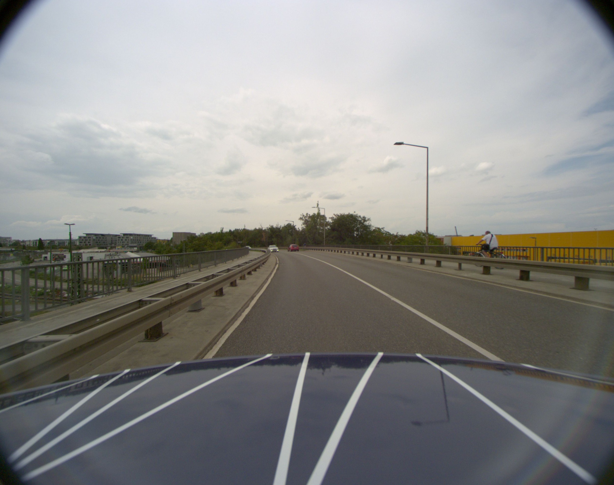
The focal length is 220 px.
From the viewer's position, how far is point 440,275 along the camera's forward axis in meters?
8.43

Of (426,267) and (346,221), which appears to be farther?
(346,221)

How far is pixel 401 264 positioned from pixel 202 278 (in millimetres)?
10223

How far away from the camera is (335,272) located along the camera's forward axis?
33.9 feet

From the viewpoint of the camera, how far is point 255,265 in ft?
31.3

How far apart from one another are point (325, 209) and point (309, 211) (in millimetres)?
11705

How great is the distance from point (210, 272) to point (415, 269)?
10.4 metres

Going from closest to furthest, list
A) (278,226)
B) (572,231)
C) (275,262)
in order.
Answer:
1. (275,262)
2. (278,226)
3. (572,231)

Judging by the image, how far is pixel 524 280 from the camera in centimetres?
666

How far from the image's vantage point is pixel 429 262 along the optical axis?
12.0 m

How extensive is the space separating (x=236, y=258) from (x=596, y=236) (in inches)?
4362

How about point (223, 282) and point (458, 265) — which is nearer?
point (223, 282)

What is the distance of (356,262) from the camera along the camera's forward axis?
47.3 ft

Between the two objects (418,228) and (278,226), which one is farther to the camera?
(278,226)

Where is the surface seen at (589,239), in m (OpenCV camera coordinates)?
(92.66, -1.91, 70.89)

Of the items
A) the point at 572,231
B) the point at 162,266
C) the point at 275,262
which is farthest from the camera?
the point at 572,231

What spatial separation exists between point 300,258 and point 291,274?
12.1 m

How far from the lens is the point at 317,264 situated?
1389 cm

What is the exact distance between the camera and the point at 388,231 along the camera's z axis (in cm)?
6149

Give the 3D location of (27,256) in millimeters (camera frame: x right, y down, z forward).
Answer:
(-95487, 3809, 73305)

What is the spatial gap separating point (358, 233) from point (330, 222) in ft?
24.7

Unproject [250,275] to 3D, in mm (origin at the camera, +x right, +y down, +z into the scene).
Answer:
(-2607, 1384, 9825)

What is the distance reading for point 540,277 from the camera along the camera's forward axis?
7.14m
